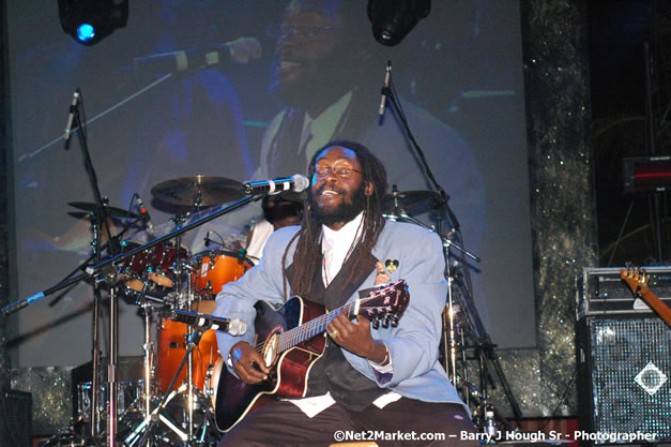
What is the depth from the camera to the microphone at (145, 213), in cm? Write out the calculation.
Edge pixels: (136, 194), (151, 232)
True size across the line of sight ≈ 36.7 cm
Size in pixels = √((151 - 136)² + (232 - 194)²) = 41 px
Focal length ≈ 750 px
Distance = focal length × true size / size in pixels = 750 × 36.7 / 41 = 671.3 cm
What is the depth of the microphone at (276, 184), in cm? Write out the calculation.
Edge pixels: (245, 192), (309, 181)
True size across the line of sight ≈ 29.3 cm
Size in pixels = √((309 - 245)² + (192 - 181)²) = 65 px
Distance = focal length × true size / size in pixels = 750 × 29.3 / 65 = 338.1 cm
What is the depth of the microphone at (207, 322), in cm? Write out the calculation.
Edge pixels: (168, 316), (247, 329)
True size across the line of sight ≈ 34.8 cm
Size in pixels = √((247 - 168)² + (329 - 316)²) = 80 px
Distance = focal length × true size / size in pixels = 750 × 34.8 / 80 = 326.2 cm
